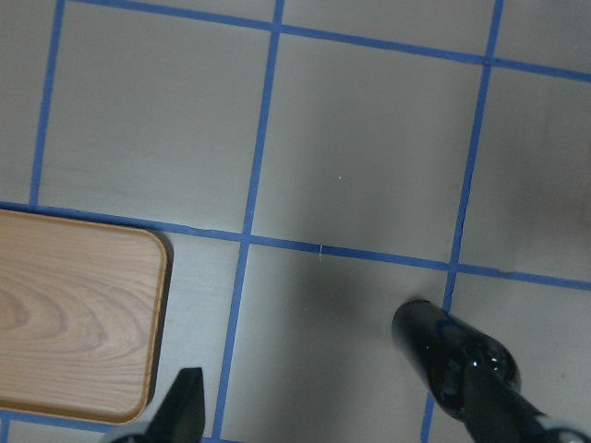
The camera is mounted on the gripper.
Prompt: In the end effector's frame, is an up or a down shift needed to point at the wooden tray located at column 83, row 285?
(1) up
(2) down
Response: 2

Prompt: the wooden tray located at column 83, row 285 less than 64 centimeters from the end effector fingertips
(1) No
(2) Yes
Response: 2

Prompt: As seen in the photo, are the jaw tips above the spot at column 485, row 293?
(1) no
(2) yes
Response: 1

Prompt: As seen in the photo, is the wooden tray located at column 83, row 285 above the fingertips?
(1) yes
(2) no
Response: 1

